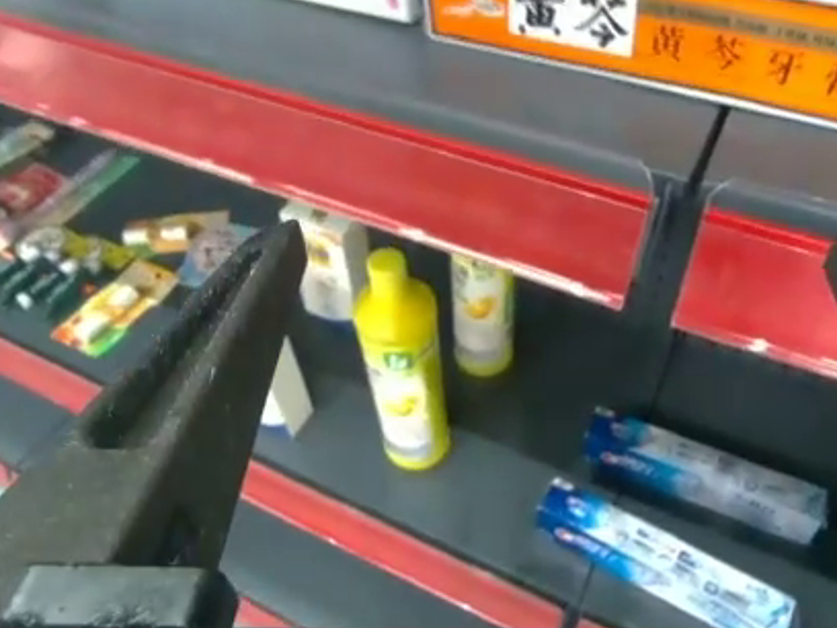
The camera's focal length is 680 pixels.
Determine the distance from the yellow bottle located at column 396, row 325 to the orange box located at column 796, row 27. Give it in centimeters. 32.1 centimeters
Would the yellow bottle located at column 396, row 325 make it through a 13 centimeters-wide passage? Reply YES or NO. YES
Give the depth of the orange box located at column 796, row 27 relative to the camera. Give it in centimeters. 22.5 centimeters
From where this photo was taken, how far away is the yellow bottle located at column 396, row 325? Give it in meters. 0.469 meters
